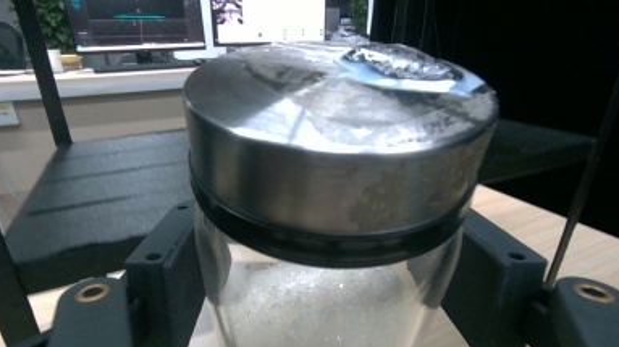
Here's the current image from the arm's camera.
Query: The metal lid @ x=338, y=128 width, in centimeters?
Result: 5.1 cm.
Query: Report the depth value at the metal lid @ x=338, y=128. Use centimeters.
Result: 5.6 cm.
